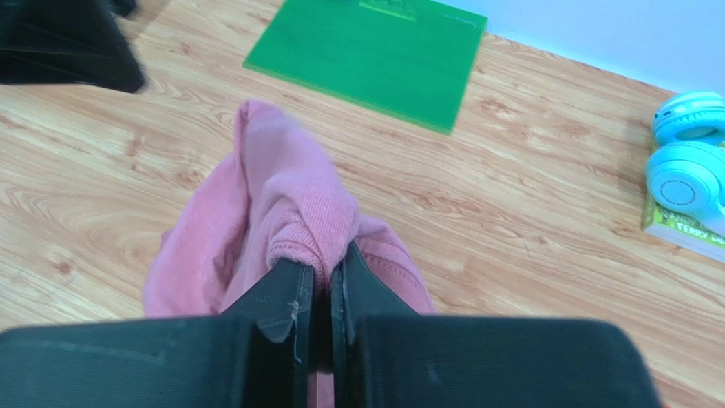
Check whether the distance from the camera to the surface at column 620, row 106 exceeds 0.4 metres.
Yes
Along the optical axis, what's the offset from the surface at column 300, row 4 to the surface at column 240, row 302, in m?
-0.612
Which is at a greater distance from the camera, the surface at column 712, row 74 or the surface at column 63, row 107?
surface at column 712, row 74
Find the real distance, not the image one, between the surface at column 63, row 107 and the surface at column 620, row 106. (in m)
0.789
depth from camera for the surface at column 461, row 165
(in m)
0.593
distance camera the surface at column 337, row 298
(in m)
0.092
